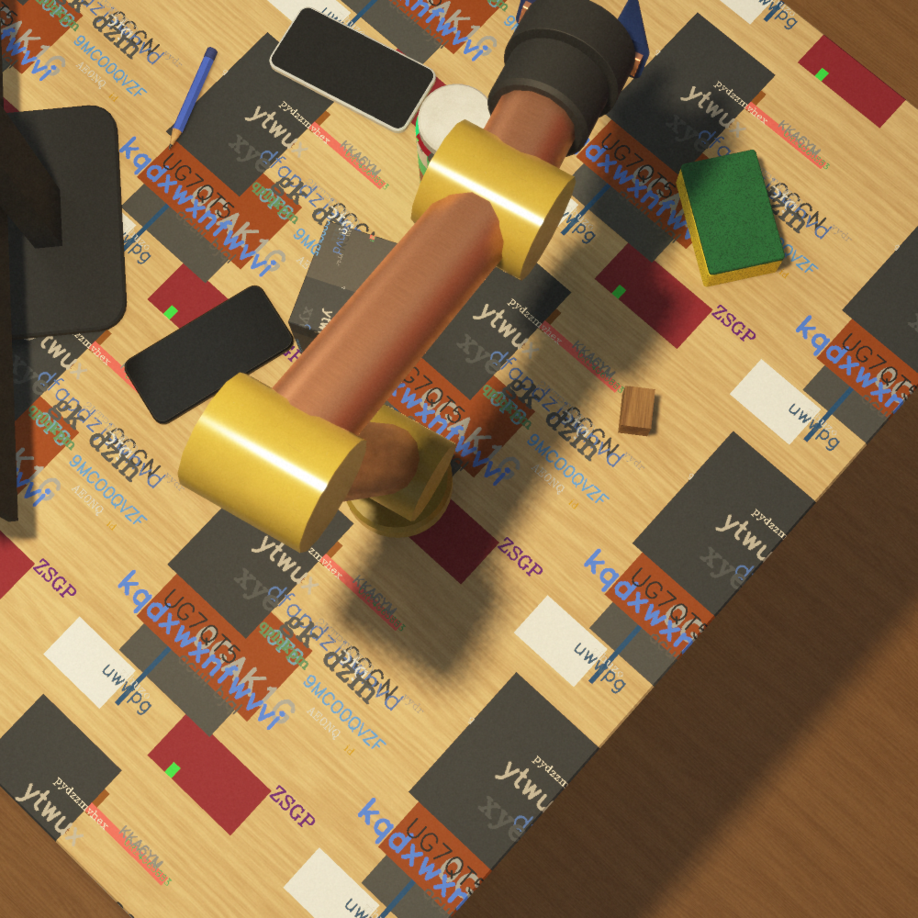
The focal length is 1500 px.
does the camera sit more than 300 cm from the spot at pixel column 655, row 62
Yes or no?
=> no
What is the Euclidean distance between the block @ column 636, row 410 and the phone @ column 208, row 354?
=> 39 cm
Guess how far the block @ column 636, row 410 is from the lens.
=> 132 cm
